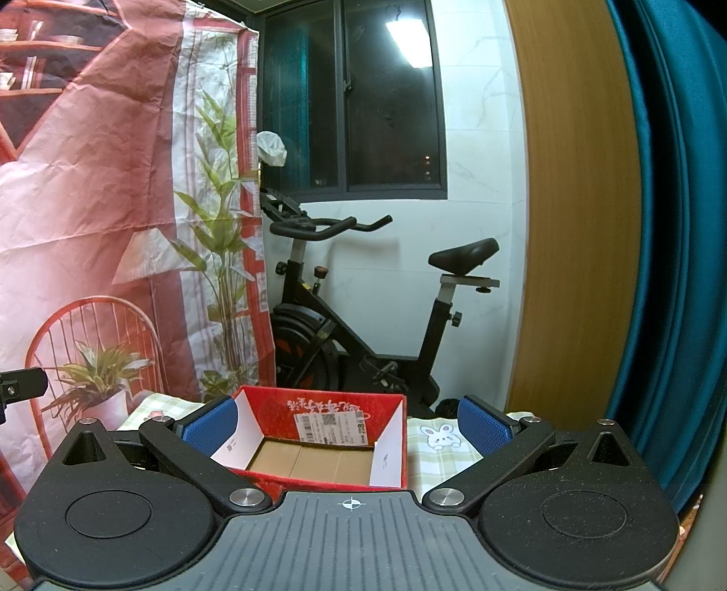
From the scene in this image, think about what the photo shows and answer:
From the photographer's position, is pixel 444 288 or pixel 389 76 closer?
pixel 444 288

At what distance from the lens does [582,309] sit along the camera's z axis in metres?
0.66

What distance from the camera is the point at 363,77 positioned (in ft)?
4.49

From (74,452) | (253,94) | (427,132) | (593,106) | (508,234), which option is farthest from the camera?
(427,132)

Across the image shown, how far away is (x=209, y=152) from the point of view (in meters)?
0.89

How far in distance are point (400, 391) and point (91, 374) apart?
91.6 centimetres

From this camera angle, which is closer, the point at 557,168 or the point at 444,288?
the point at 557,168

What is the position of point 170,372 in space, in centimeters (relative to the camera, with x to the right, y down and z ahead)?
(-51.1, 15.4, 86.7)

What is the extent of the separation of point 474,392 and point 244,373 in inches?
39.29

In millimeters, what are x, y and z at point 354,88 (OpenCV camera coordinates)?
(26, -1139, 1403)

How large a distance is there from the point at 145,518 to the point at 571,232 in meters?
0.82

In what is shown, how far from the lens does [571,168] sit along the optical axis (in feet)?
1.92

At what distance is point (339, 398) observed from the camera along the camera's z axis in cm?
58.7

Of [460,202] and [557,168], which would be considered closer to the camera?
[557,168]

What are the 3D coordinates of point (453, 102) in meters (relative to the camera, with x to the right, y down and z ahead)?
(0.434, -0.893, 1.151)

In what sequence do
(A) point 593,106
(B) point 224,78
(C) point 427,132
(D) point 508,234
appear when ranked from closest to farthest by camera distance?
(A) point 593,106 → (B) point 224,78 → (D) point 508,234 → (C) point 427,132

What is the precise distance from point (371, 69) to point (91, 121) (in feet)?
4.39

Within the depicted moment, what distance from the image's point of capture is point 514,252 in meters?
1.19

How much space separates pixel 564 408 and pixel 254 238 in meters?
1.11

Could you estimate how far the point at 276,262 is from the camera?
4.653 feet

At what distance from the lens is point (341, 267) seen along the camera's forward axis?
5.053ft

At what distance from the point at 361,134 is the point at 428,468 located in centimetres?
146.5

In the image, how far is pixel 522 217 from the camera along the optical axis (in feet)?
3.35
